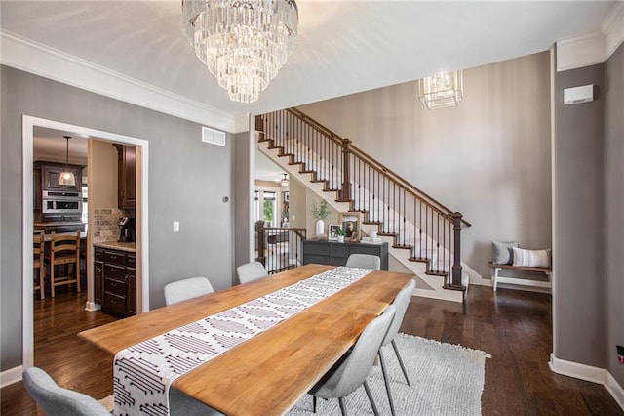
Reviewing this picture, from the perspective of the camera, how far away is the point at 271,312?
64.9 inches

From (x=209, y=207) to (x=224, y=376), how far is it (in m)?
3.05

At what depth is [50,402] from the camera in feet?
2.83

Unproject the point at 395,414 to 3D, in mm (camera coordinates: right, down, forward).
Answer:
(533, 1318, 1821)

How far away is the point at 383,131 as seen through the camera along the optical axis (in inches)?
235

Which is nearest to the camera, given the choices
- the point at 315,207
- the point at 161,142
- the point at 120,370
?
the point at 120,370

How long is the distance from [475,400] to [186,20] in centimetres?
300

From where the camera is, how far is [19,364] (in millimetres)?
2238

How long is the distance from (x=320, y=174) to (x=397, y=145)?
1.68m

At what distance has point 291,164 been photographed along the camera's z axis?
553 cm

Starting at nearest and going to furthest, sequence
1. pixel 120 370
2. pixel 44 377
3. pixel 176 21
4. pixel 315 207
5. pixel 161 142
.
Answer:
1. pixel 44 377
2. pixel 120 370
3. pixel 176 21
4. pixel 161 142
5. pixel 315 207

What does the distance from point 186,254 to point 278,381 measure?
9.43 ft

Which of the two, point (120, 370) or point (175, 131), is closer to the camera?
point (120, 370)

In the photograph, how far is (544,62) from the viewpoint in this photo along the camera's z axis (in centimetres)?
466

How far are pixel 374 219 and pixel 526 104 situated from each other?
10.4ft

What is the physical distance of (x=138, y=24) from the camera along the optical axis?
2.05 metres

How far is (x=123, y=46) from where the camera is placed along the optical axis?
2.32m

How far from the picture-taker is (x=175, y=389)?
964 mm

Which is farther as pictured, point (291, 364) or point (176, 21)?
point (176, 21)

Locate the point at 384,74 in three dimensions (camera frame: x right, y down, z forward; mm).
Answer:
(716, -1311, 2807)

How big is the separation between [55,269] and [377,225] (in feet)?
17.8

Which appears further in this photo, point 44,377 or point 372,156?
point 372,156

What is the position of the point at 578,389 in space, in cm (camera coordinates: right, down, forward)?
(197, 133, 210)
